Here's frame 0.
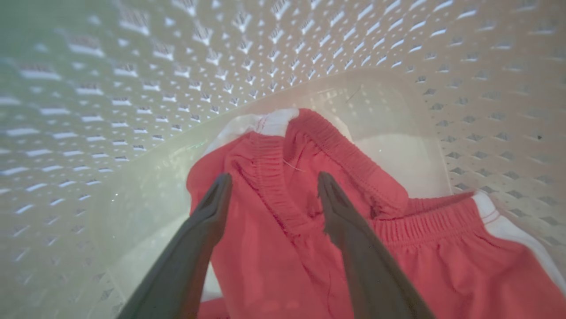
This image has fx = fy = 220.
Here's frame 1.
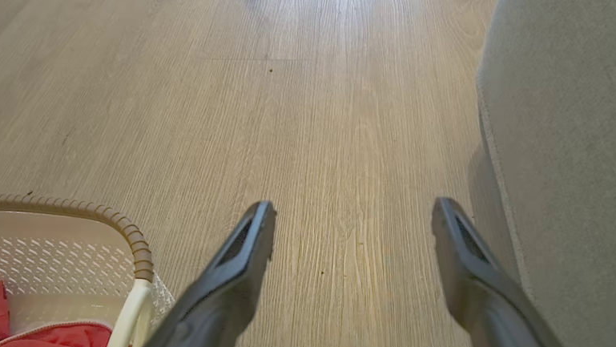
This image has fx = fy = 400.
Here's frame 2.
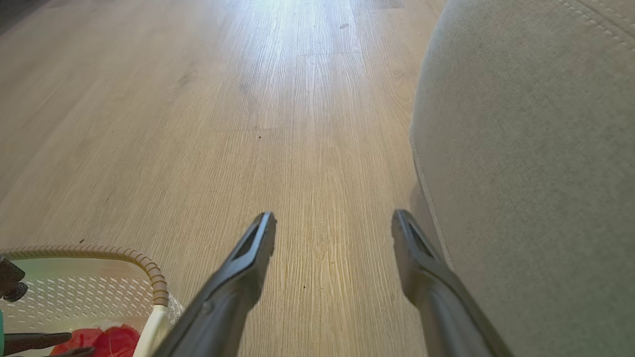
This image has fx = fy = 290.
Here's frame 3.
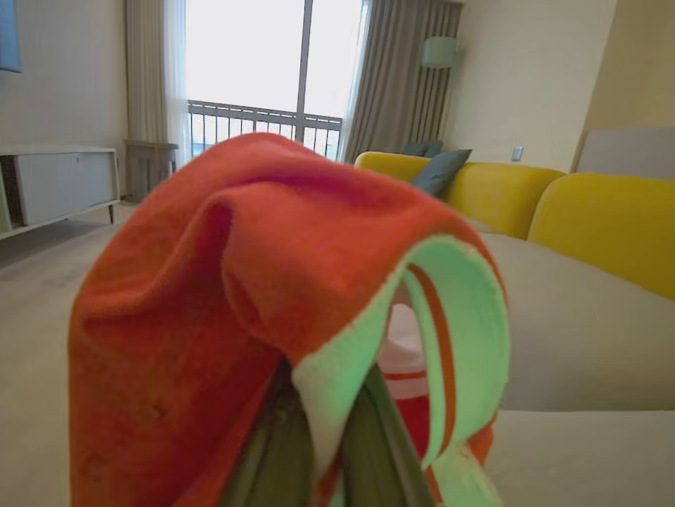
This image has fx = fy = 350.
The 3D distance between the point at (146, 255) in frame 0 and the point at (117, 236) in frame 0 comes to 2.5 cm.
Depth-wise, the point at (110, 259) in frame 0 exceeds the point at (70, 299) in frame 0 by 2.6 cm.
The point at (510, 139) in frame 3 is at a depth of 266.0 cm.
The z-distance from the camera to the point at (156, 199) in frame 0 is 15.4 cm.
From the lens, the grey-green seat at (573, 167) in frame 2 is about 13.6 cm away.
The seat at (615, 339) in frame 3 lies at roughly 69.4 cm from the camera.
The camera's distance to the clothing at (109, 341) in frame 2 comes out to 35.3 cm.
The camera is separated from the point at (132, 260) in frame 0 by 15.7 cm.
